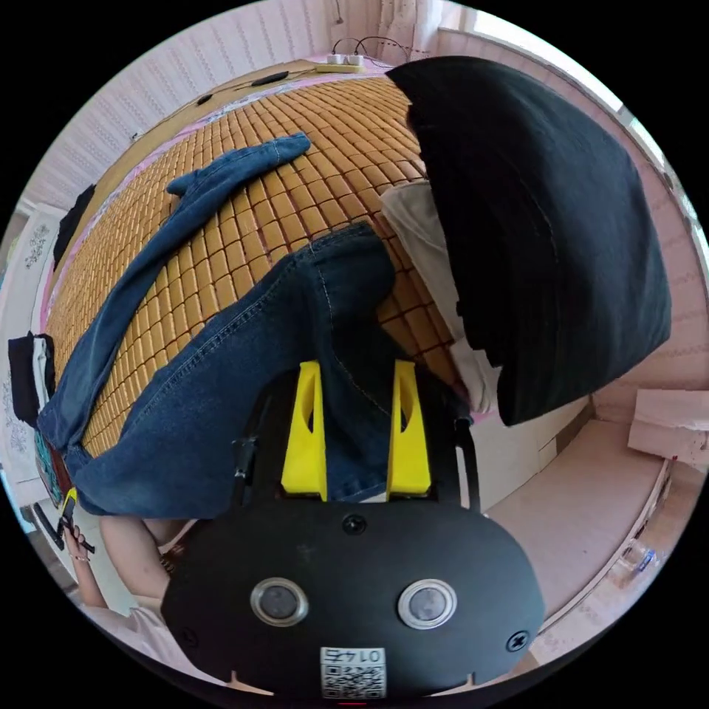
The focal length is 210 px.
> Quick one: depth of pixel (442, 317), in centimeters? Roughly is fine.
17 cm
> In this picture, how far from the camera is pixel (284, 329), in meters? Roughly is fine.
0.16 m
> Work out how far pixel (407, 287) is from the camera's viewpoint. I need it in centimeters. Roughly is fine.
17 cm
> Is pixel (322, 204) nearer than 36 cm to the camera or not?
yes
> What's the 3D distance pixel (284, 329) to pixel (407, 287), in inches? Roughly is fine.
4 in
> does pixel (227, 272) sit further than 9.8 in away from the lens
no
